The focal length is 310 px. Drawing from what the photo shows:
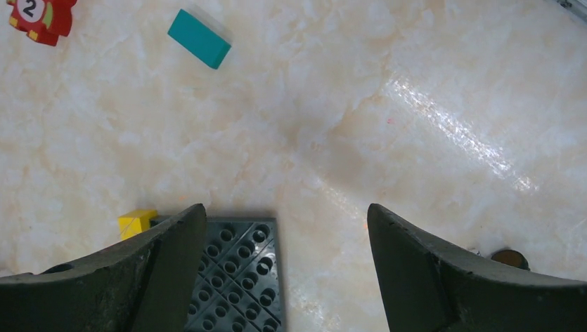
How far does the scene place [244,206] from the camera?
0.931 ft

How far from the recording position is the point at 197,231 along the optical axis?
133mm

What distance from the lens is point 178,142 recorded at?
11.37 inches

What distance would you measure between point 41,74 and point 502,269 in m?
0.409

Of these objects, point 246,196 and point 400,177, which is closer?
point 400,177

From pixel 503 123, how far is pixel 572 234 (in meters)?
0.100

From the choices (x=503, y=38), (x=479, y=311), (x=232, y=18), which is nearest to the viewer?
(x=479, y=311)

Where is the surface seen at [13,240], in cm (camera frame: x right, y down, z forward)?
(-33.3, 8.8, 35.8)

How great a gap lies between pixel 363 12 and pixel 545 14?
0.125m

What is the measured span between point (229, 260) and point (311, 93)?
0.171 m

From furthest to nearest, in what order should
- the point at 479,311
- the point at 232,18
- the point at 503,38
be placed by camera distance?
the point at 232,18
the point at 503,38
the point at 479,311

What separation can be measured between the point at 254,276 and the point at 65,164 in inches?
9.29

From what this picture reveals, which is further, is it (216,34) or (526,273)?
(216,34)

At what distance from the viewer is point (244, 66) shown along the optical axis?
263 millimetres

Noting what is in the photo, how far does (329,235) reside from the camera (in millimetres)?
270

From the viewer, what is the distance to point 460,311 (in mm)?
68

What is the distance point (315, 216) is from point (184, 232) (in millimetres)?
167

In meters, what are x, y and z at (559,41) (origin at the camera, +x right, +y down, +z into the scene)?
(0.187, -0.088, 0.210)

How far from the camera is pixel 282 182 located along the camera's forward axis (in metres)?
0.272

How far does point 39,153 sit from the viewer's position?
0.328 metres

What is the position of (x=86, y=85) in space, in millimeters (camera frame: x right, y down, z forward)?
(-207, -80, 302)

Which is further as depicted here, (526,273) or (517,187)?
(517,187)

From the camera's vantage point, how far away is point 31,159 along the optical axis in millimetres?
332
